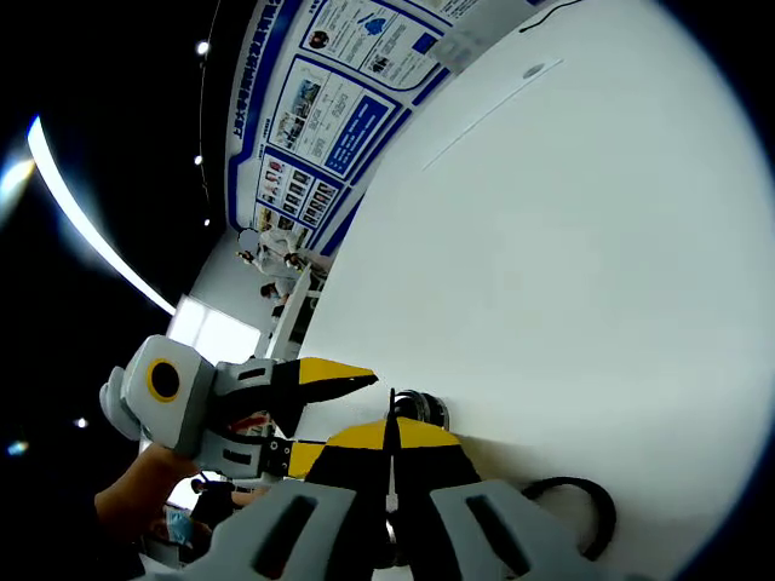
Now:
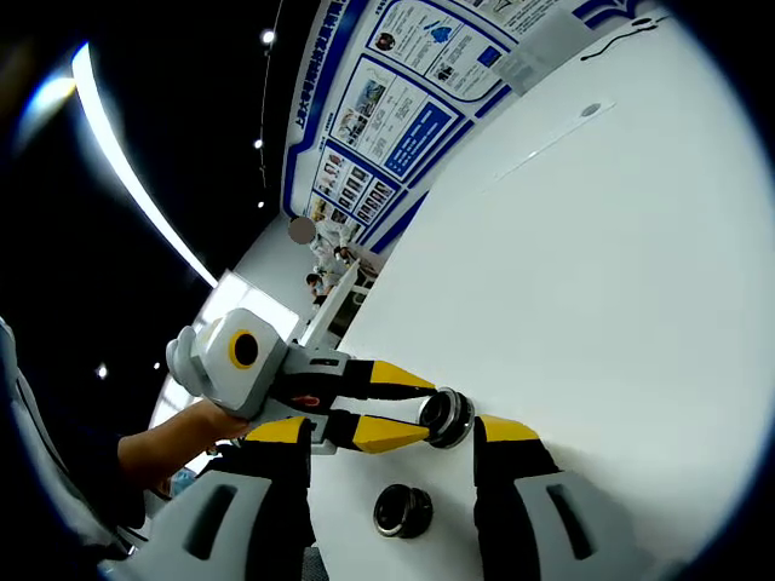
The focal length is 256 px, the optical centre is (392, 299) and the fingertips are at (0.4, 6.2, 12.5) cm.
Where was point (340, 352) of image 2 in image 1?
[267, 359]
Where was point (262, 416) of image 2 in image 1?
[202, 452]
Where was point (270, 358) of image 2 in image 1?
[196, 384]
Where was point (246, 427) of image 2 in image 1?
[193, 464]
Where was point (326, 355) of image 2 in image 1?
[253, 366]
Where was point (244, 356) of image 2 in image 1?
[164, 388]
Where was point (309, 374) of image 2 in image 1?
[240, 391]
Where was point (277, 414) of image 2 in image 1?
[215, 446]
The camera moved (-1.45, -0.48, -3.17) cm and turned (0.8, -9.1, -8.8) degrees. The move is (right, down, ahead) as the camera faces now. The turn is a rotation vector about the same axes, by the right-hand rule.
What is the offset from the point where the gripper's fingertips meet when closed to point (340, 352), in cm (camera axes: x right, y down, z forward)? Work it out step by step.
Match in image 1: (267, 359)
Lens distortion: too large to triangulate
Depth ≈ 20.2 cm
Right of the camera ≈ -4.2 cm
Down from the camera ≈ 4.3 cm
Offset = (right, down, depth) − fingertips = (-4.2, 4.3, 20.2) − (0.4, 6.2, 12.5) = (-4.6, -1.9, 7.7) cm
Between the fingers? no
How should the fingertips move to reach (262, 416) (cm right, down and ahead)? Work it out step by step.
Match in image 1: (202, 452)
Lens distortion: too large to triangulate
Depth ≈ 16.1 cm
Right of the camera ≈ -9.8 cm
Down from the camera ≈ 8.9 cm
Offset = (right, down, depth) − fingertips = (-9.8, 8.9, 16.1) − (0.4, 6.2, 12.5) = (-10.2, 2.7, 3.6) cm
Between the fingers? no
